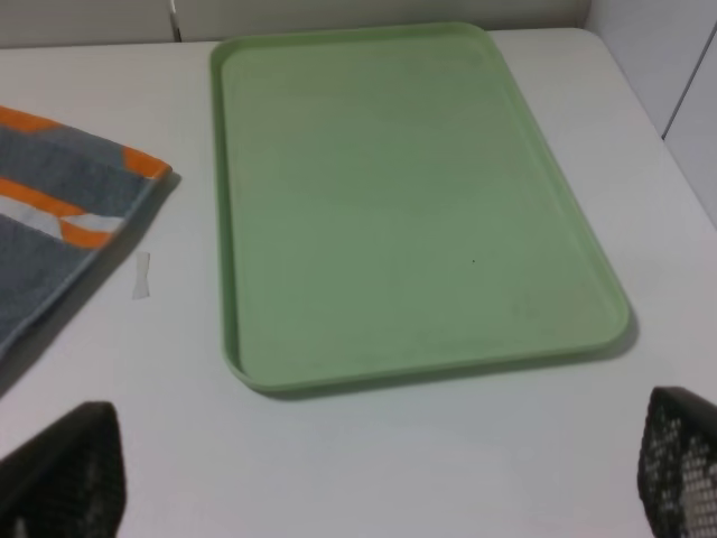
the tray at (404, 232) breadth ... 25.3 cm
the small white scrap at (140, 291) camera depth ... 44.7 cm
